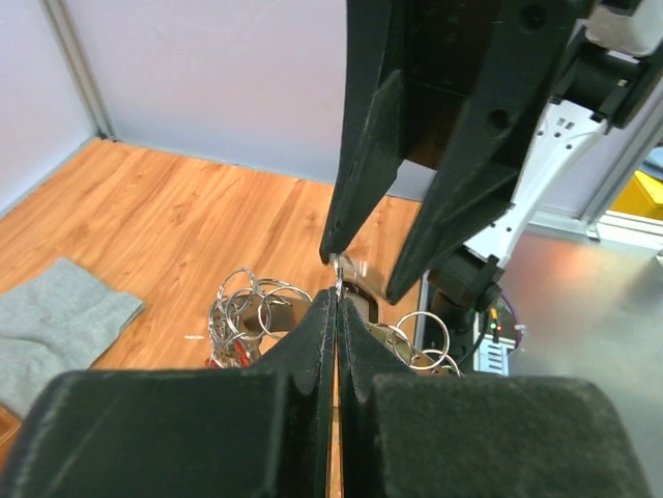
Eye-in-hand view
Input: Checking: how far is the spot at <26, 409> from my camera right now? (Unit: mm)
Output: 452
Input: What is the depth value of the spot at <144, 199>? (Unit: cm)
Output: 72.9
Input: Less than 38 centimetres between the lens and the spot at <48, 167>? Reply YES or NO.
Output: NO.
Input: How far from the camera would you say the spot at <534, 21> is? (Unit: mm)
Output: 123
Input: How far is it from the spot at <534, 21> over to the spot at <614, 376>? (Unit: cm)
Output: 59.2
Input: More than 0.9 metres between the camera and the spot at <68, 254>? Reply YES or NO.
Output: NO.
